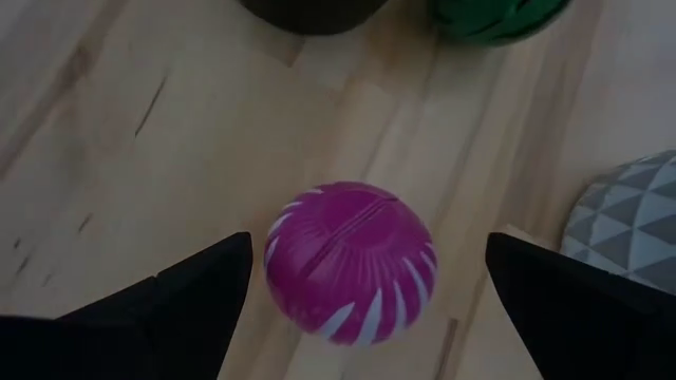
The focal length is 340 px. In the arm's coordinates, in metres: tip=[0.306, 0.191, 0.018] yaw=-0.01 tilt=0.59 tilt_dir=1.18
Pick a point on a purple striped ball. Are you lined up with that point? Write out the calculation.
Purple striped ball: pixel (351, 262)
Going straight down, the gripper lands at: (372, 253)
Offset right in the image ≈ -0.010 m
Offset up in the image ≈ -0.003 m
Image right, in the arm's axes = (cos(yaw), sin(yaw)) = (cos(-0.01), sin(-0.01)) = (1.000, -0.010)
Image up, in the arm's axes = (-sin(yaw), cos(yaw)) = (0.010, 1.000)
Move = offset right × image right + offset up × image up = -0.010 × (1.000, -0.010) + (-0.003) × (0.010, 1.000) = (-0.010, -0.003) m
Goal = tip + move = (0.306, 0.191) + (-0.010, -0.003) = (0.296, 0.188) m
Distance to move = √((-0.010)² + (-0.003)²) = 0.010 m
Lined up (within 0.02 m)? 0.010 < 0.02, so yes
